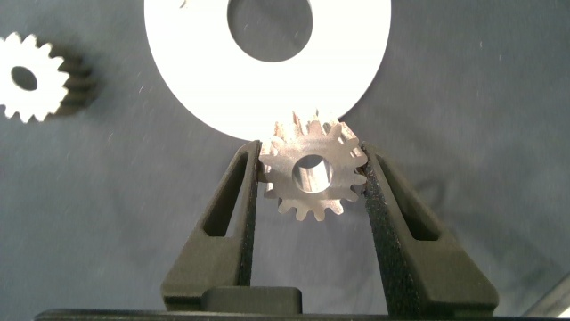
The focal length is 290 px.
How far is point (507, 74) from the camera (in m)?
0.182
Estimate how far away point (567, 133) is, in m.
0.193
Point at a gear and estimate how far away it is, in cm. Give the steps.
Location: (312, 183)
Edge pixels: (261, 161), (359, 174)
Size in pixels = √((359 − 261)² + (174 − 161)²) = 99 px
Physical size ≈ 3.7 cm
Distance from the camera = focal length × physical size ÷ size in pixels = 290 × 3.7 ÷ 99 = 10.8 cm
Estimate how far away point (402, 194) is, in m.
0.093
